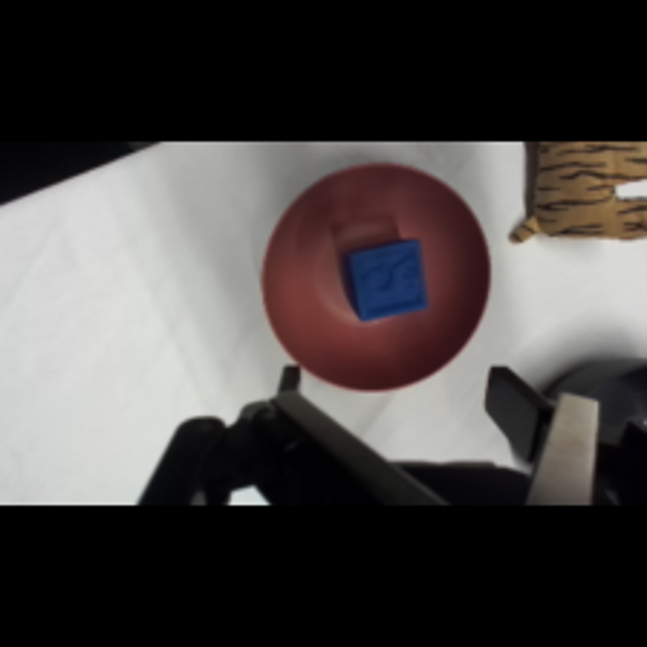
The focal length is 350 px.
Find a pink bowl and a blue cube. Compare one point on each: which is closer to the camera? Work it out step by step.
Pink bowl: pixel (310, 238), depth ≈ 30.5 cm
Blue cube: pixel (388, 278), depth ≈ 27.5 cm
Comparison: 27.5 < 30.5
Answer: blue cube
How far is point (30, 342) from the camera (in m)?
0.329
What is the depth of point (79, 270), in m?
0.315
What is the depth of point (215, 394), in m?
0.347
